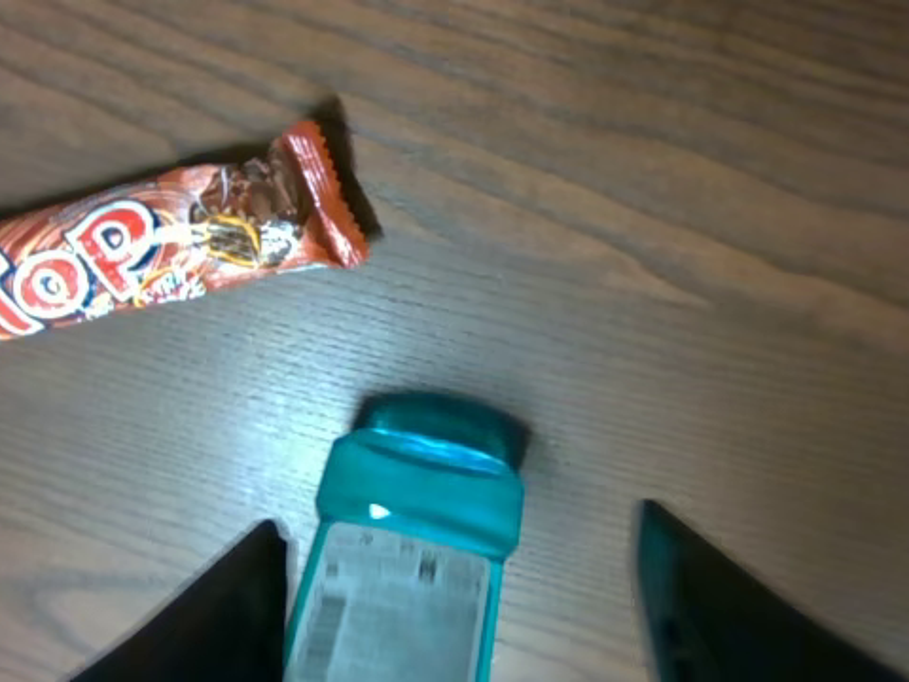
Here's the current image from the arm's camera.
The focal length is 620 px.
Which direction, right or left, would the translucent blue plastic bottle at (421,491) need to go to end up on the other side of the candy bar as seen by the camera?
left
If the image is read out row by row starting from the top, is the translucent blue plastic bottle at (421,491) reached after the candy bar?
yes
If the candy bar is going to bump into the translucent blue plastic bottle at (421,491) by moving sideways, it has to move which way in the picture, left or right?
right
